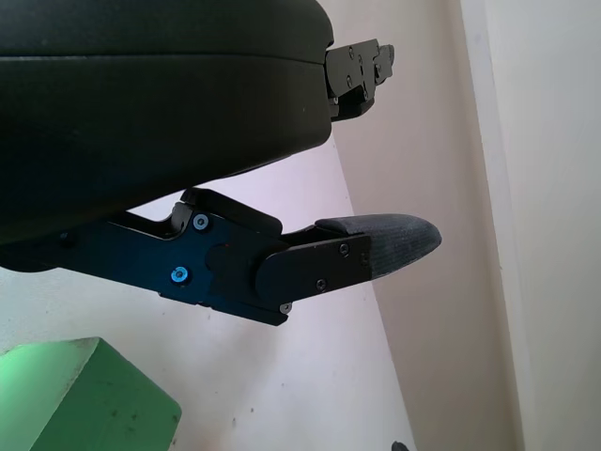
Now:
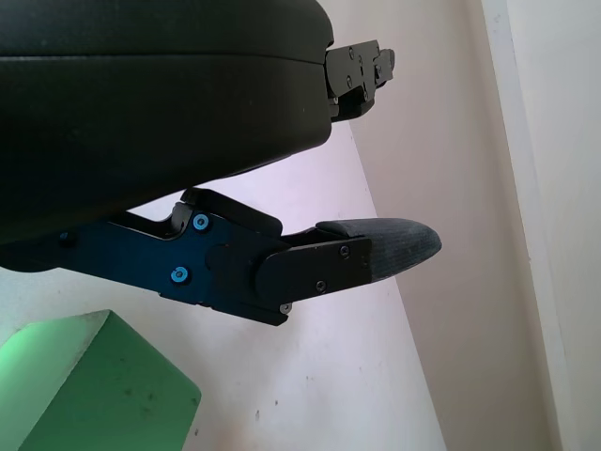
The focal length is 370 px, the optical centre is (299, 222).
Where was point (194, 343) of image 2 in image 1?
[175, 356]
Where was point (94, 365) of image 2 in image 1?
[84, 391]
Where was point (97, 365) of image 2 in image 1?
[87, 390]
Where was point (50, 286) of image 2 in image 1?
[38, 306]
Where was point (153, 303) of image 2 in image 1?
[137, 318]
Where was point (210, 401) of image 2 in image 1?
[189, 411]
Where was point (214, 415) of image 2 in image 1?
[193, 425]
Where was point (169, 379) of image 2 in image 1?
[152, 399]
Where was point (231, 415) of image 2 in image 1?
[209, 424]
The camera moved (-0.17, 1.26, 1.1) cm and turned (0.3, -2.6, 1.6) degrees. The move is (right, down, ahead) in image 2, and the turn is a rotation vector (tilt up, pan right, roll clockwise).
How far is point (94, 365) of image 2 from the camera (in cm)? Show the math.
In image 1: (84, 391)
Lens distortion: small
Corrected for the turn = (84, 391) rotated by (-0.3, 2.6, -1.6) degrees = (110, 395)
Disparity in y = 395 - 365 = 30 px
Pixels from centre = 395 - 222 = 173 px
Depth = (focal length * move down - pixels from centre * move ahead) / disparity = (370 * 1.26 - 173 * 1.1) / 30 = (466.2 - 190.3) / 30 = 275.9 / 30 = 9.2 cm
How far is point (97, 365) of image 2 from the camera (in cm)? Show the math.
In image 1: (87, 390)
Lens distortion: small
Corrected for the turn = (87, 390) rotated by (-0.3, 2.6, -1.6) degrees = (113, 394)
Disparity in y = 394 - 365 = 29 px
Pixels from centre = 394 - 222 = 172 px
Depth = (focal length * move down - pixels from centre * move ahead) / disparity = (370 * 1.26 - 172 * 1.1) / 29 = (466.2 - 189.2) / 29 = 277 / 29 = 9.6 cm
